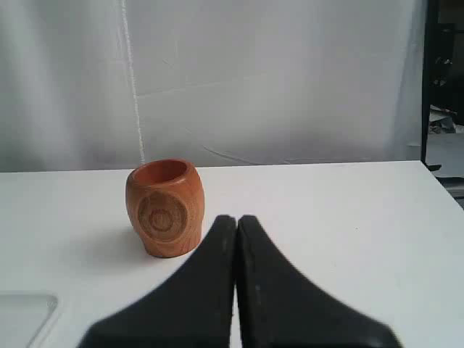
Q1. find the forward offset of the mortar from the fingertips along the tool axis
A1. around 30.1 centimetres

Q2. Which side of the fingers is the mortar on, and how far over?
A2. left: 8.2 centimetres

